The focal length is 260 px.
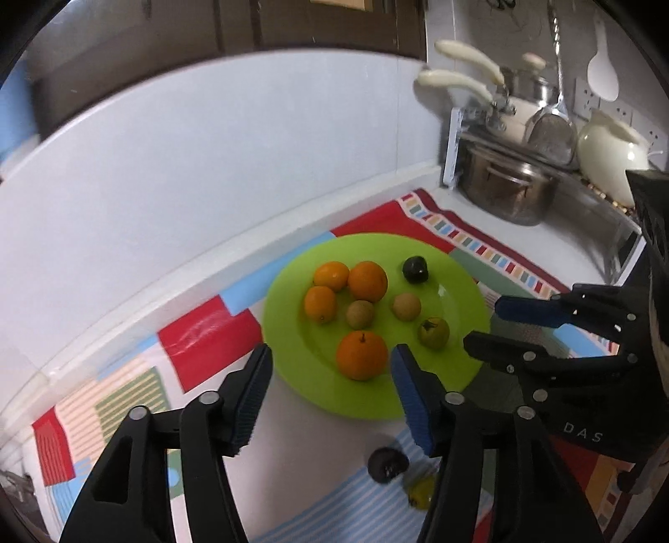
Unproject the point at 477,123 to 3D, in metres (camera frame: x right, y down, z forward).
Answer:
(0.275, -0.301, 0.356)

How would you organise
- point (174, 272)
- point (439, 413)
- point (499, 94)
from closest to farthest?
point (439, 413) < point (174, 272) < point (499, 94)

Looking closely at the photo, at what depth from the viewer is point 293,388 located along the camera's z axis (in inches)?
7.23

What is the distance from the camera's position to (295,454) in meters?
0.16

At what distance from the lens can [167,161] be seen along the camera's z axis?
0.562 feet

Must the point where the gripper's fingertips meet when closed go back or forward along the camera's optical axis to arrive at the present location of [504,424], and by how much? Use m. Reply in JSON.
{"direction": "back", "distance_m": 0.070}

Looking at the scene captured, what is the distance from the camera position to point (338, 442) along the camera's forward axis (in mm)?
168

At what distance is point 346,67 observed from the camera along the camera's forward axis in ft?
0.71

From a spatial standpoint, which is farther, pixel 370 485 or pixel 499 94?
pixel 499 94

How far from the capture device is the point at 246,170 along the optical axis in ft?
0.75

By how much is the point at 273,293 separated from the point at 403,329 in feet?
0.43

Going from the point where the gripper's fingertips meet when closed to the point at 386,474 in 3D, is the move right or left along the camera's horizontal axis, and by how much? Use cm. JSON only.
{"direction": "right", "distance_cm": 3.6}

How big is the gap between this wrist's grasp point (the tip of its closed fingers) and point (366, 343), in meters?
0.06

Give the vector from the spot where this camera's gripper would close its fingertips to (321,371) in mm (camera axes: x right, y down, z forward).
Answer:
(-8, 36, 69)

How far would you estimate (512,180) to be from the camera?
0.30 m

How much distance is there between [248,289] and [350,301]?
111 millimetres

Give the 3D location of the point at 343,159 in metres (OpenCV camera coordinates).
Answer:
(0.015, -0.157, 0.298)

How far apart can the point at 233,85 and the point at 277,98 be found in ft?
0.16

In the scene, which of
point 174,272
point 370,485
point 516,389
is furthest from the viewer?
point 174,272

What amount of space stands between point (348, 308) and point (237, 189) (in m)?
0.16

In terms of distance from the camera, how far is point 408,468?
147 mm

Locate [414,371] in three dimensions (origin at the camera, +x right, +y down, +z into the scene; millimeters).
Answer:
(32, 34, 92)

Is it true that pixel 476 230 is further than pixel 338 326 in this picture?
Yes

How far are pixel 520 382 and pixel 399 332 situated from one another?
143 millimetres

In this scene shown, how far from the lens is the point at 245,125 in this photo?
0.654ft

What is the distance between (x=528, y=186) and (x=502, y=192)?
50 mm

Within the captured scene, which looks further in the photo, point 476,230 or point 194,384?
point 476,230
